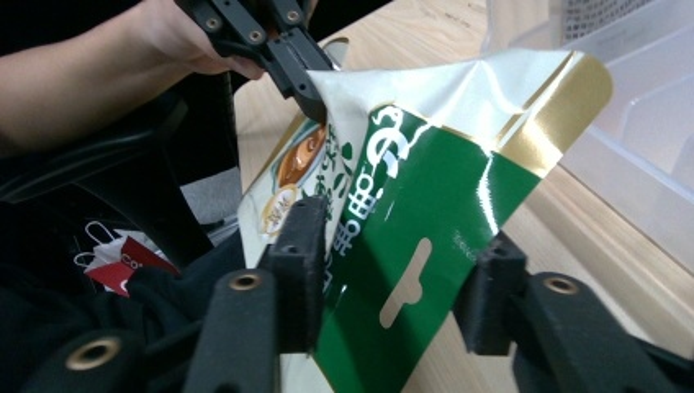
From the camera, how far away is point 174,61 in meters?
0.28

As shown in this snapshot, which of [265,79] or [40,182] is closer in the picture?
[40,182]

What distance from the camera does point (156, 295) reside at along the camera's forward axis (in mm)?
323

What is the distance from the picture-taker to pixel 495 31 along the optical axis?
8.65 inches

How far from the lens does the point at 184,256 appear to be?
45.9 centimetres

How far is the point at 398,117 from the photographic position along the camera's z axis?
8.8 cm

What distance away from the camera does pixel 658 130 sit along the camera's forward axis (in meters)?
0.17

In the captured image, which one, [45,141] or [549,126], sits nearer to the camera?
[549,126]

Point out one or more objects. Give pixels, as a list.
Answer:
- clear plastic bin (639, 164)

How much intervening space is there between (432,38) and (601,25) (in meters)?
0.21

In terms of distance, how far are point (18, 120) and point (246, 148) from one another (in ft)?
0.69

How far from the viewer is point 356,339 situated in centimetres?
8.7

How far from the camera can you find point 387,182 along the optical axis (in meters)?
0.09

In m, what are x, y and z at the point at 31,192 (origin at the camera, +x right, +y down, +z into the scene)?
(-0.338, -0.004, 0.380)

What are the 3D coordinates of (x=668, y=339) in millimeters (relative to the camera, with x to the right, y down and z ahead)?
(124, 55, 137)

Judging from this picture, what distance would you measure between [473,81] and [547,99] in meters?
0.02

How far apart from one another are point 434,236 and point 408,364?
1.17 inches

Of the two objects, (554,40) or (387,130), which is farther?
(554,40)
